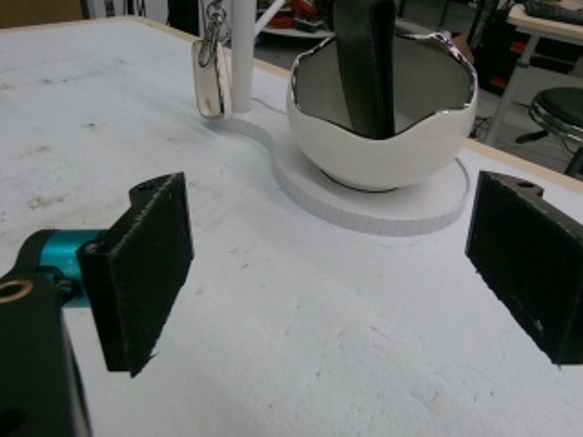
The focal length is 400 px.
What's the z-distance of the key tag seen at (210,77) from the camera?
The camera is 351 mm from the key tag seen at (210,77).
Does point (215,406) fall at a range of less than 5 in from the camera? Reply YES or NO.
NO.
